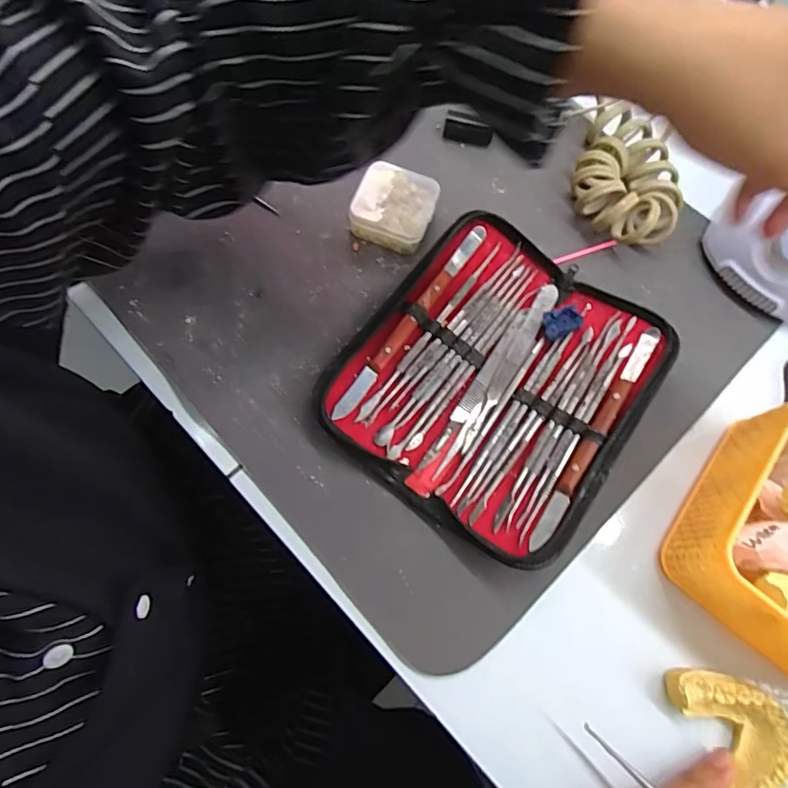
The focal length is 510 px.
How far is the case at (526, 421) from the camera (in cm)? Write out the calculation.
Opposite edges: (368, 320), (610, 471)
Physical size ~ 18.4 cm
Apparent size = sqrt((610 - 368)**2 + (471 - 320)**2) = 285 px
Distance from the camera = focal length * physical size / apparent size = 510 * 18.4 / 285 = 32.9 cm
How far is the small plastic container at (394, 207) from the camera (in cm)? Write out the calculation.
Opposite edges: (354, 193), (431, 221)
Physical size ~ 5.9 cm
Apparent size = sqrt((431 - 354)**2 + (221 - 193)**2) = 82 px
Distance from the camera = focal length * physical size / apparent size = 510 * 5.9 / 82 = 36.7 cm
